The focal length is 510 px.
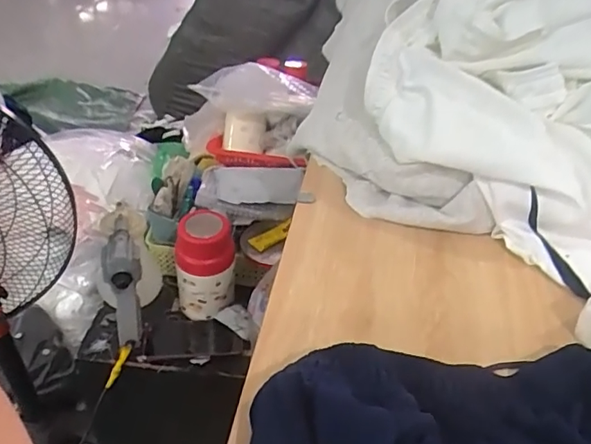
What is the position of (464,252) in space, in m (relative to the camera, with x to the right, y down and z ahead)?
(0.196, 0.035, 0.589)

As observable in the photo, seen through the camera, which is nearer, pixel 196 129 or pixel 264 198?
pixel 264 198

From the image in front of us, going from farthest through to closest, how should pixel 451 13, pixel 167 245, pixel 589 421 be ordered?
1. pixel 167 245
2. pixel 451 13
3. pixel 589 421

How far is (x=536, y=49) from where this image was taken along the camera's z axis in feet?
1.969

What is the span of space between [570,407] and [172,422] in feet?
2.968

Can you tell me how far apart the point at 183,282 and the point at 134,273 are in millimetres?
97

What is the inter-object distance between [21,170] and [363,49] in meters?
0.532

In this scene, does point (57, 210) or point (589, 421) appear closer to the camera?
point (589, 421)

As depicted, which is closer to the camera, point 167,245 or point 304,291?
point 304,291

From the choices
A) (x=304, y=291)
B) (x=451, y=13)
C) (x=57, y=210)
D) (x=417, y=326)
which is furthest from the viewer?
(x=57, y=210)

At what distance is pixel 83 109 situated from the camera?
103.37 inches

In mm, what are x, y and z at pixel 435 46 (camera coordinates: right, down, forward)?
(182, -228, 660)

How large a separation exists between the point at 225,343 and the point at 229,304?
8.1 cm

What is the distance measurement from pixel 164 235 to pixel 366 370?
2.216 ft

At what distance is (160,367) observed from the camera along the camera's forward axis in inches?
33.76

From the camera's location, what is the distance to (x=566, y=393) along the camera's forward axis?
0.408 metres

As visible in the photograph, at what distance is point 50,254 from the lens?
2.789ft

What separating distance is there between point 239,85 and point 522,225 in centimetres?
73.6

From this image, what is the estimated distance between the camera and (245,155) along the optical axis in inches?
44.66

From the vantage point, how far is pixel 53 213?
0.795 metres

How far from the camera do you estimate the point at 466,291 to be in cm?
53.4

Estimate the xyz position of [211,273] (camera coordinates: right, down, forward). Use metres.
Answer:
(-0.137, 0.085, 0.851)

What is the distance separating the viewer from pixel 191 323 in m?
0.951
